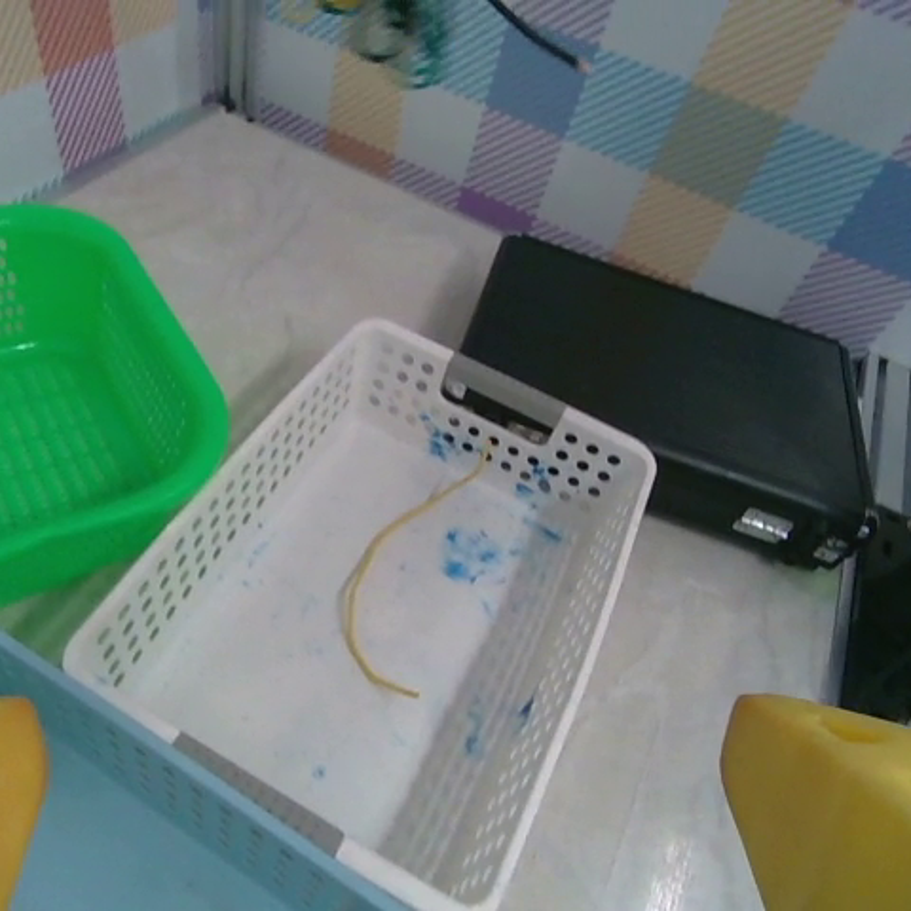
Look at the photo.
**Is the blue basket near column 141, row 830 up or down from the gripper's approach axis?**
down

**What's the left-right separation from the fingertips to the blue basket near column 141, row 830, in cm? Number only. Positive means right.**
-11

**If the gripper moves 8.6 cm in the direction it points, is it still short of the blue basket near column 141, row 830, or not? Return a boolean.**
True

